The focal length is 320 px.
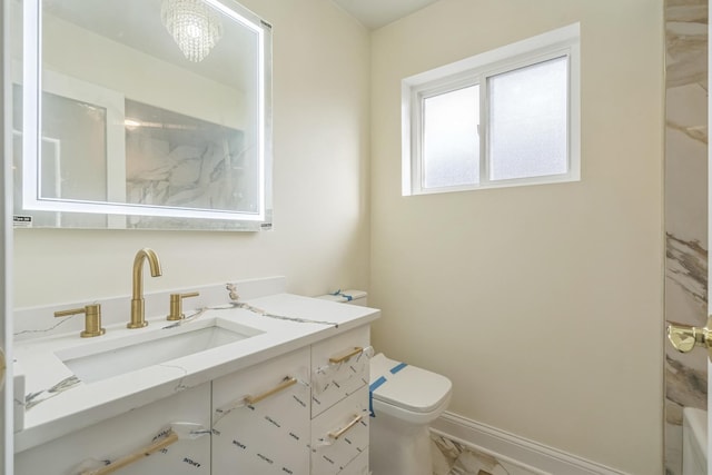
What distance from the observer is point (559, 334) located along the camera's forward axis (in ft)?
4.85

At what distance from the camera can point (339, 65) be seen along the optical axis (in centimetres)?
188

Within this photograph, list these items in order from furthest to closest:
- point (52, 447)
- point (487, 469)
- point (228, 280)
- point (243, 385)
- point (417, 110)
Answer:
point (417, 110) → point (487, 469) → point (228, 280) → point (243, 385) → point (52, 447)

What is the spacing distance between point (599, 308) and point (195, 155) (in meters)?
1.79

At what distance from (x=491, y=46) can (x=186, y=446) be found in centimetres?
203

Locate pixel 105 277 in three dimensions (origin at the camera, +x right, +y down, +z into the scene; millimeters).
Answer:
(-795, 127, 1015)

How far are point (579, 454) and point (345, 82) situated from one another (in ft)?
7.31

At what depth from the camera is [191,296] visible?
1.16m

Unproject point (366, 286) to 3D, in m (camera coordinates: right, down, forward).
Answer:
(0.07, 0.32, 2.10)

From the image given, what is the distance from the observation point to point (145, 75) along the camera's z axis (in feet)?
3.61

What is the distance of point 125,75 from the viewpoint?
105 centimetres

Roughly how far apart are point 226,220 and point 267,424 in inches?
31.6

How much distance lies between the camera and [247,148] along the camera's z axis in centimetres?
141

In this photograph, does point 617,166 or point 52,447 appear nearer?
point 52,447

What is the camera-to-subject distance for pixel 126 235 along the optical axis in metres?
1.06

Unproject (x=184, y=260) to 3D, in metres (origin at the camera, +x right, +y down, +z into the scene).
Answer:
(-0.64, 0.09, 1.20)

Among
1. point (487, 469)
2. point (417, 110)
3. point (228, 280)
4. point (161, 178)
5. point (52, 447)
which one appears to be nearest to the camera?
point (52, 447)

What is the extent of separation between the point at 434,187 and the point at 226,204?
1257 millimetres

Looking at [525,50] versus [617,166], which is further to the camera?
[525,50]

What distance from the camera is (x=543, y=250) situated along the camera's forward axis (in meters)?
1.51

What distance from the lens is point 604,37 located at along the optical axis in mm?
1380

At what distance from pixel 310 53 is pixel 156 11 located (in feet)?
2.51

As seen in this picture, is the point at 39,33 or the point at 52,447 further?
the point at 39,33
